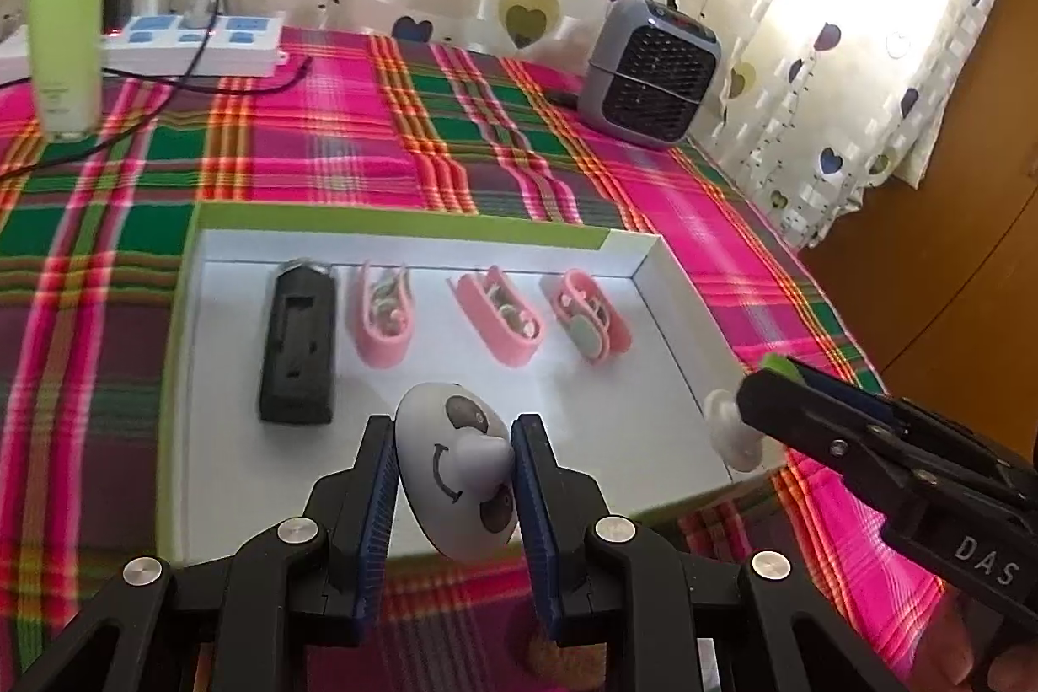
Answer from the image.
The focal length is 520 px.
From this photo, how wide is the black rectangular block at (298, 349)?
26 millimeters
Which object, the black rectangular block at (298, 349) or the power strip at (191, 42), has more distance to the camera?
The power strip
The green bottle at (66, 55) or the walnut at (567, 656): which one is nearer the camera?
The walnut
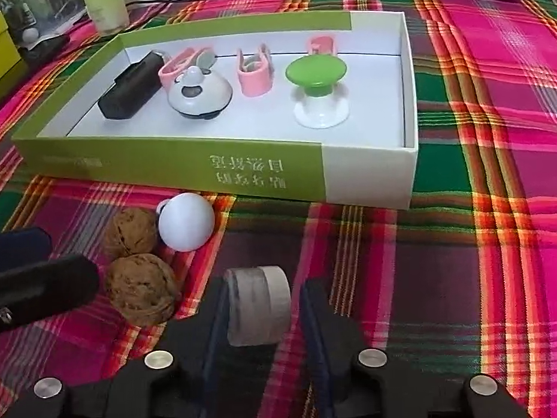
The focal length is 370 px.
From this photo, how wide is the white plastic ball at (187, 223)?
25 millimeters
